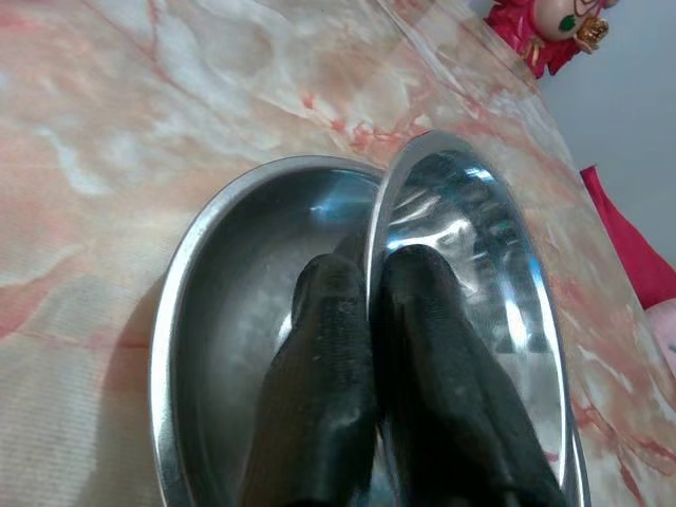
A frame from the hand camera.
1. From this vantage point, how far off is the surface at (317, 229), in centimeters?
18.1cm.
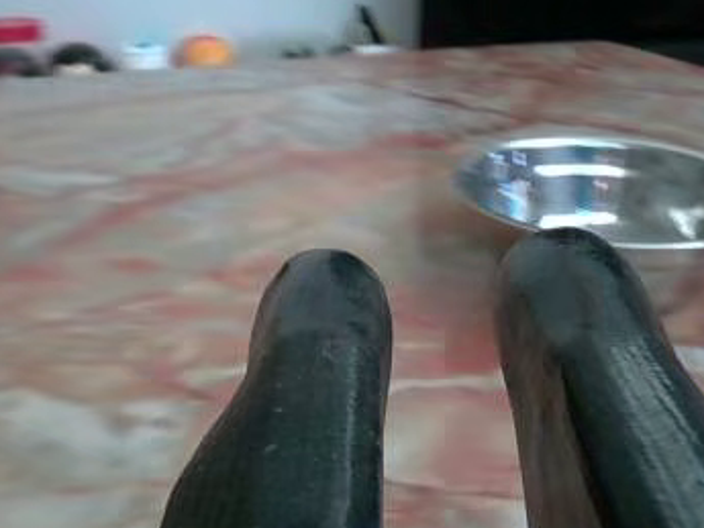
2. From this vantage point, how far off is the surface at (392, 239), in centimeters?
44.5cm.
